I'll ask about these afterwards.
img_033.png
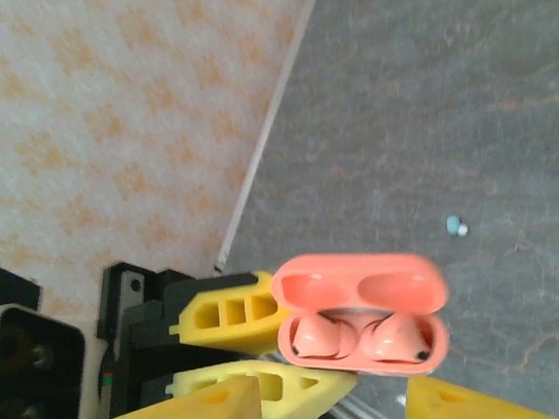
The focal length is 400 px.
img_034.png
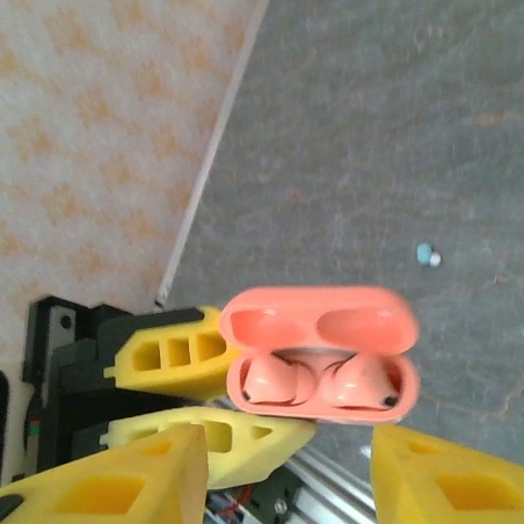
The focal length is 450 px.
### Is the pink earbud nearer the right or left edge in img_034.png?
right

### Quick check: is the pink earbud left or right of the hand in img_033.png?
right

